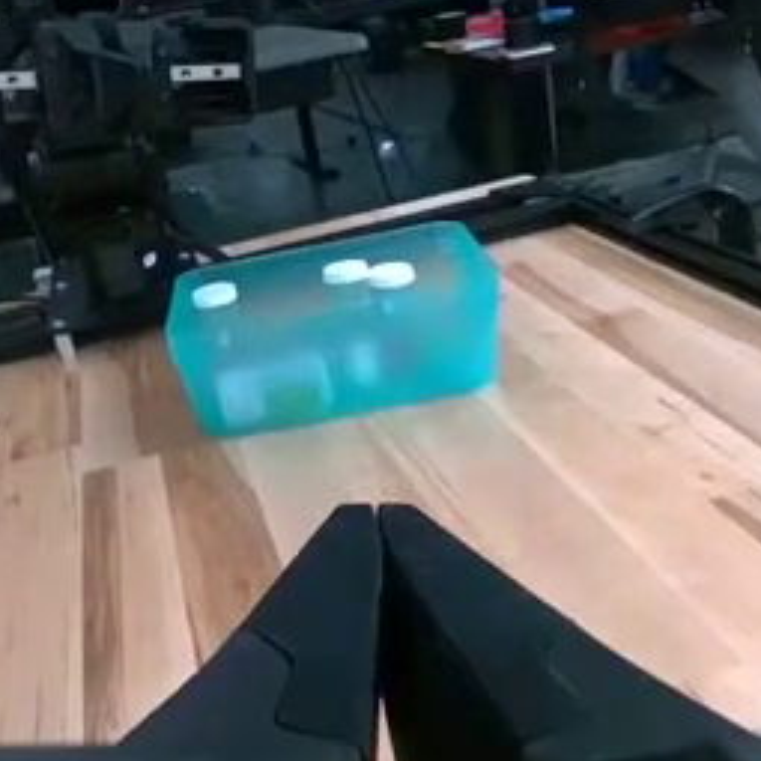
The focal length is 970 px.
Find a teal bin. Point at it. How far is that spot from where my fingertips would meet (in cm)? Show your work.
Where the fingertips would meet: pixel (388, 540), depth ≈ 10.9 cm
Teal bin: pixel (344, 329), depth ≈ 51.0 cm
Ahead = object depth - fingertip depth = 51.0 - 10.9 = 40.1 cm
Right of the fingertips ≈ 1.6 cm
Down from the fingertips ≈ -4.3 cm
Distance = √(ahead² + right² + down²) = √(40.1² + 1.6² + (-4.3)²) = 40.4 cm
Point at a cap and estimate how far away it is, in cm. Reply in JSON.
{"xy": [210, 296], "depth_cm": 56.4}
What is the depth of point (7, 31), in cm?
53.5
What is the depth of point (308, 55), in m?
1.097
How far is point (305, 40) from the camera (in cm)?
119.9
